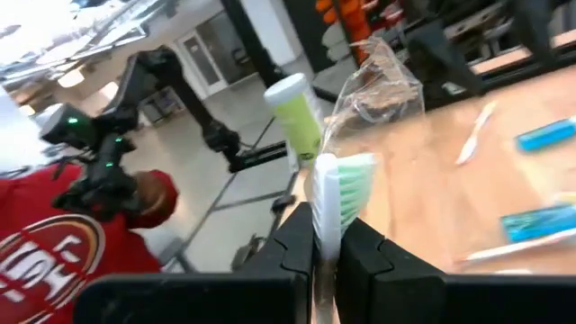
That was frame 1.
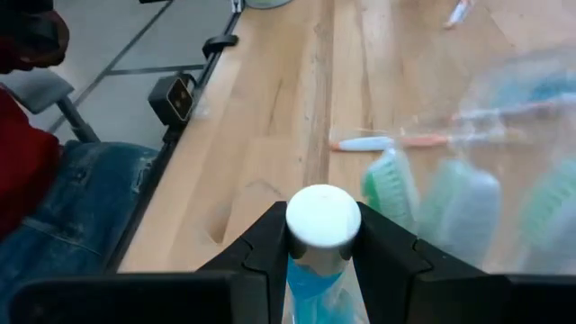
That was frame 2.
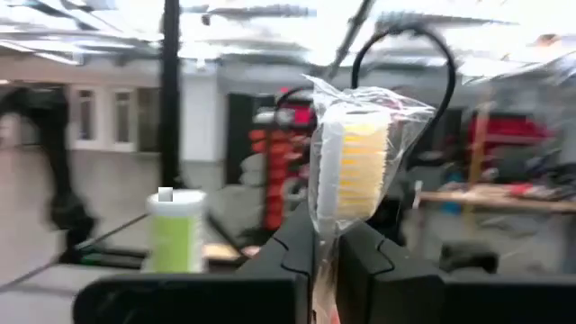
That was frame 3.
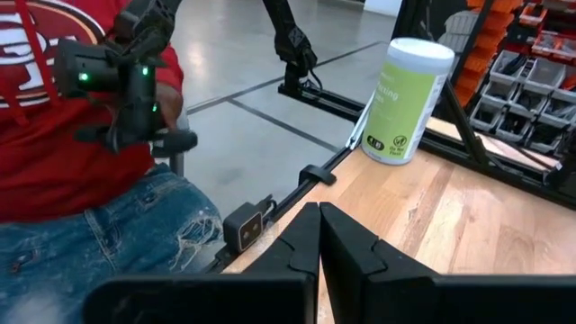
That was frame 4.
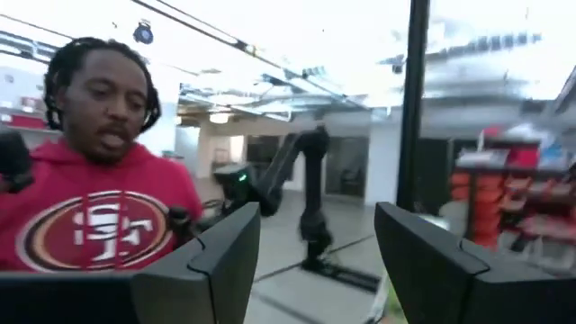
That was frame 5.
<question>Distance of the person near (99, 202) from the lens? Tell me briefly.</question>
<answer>Roughly 0.552 meters.</answer>
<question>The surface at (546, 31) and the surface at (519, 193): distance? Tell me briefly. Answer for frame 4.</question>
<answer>Close to 1.778 meters.</answer>
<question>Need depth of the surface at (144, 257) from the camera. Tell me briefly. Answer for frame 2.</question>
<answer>0.262 meters or so.</answer>
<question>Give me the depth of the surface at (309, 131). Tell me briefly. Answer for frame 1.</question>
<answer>Somewhere near 0.679 meters.</answer>
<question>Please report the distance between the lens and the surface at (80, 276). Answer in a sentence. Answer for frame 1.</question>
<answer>Its depth is about 0.586 meters.</answer>
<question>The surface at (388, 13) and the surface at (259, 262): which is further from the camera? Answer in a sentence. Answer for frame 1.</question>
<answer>The surface at (388, 13) is further.</answer>
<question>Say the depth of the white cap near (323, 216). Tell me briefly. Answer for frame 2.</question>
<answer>Approximately 0.087 meters.</answer>
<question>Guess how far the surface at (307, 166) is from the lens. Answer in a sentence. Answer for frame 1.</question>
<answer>Its depth is about 0.731 meters.</answer>
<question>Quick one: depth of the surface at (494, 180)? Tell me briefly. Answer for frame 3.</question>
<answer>Maybe 3.401 meters.</answer>
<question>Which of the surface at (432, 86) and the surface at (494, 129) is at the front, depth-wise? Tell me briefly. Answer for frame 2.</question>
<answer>Closer: the surface at (494, 129)</answer>
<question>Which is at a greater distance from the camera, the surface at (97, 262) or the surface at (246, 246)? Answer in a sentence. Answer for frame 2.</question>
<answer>The surface at (97, 262) is farther.</answer>
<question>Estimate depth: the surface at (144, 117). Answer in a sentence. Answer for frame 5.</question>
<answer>Its depth is about 0.588 meters.</answer>
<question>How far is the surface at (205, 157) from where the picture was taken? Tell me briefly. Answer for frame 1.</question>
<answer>Around 3.927 meters.</answer>
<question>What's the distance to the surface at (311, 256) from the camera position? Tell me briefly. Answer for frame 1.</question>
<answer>0.068 meters or so.</answer>
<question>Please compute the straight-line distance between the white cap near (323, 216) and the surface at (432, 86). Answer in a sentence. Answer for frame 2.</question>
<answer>I get 0.325 meters.</answer>
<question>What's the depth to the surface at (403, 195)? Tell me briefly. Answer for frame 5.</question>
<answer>0.670 meters or so.</answer>
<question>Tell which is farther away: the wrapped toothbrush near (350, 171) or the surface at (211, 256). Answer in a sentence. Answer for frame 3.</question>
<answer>That's the surface at (211, 256).</answer>
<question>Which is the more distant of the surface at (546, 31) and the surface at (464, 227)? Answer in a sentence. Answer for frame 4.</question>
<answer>The surface at (546, 31) is more distant.</answer>
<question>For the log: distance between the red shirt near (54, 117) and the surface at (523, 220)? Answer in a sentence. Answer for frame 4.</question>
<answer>It comes to 0.794 meters.</answer>
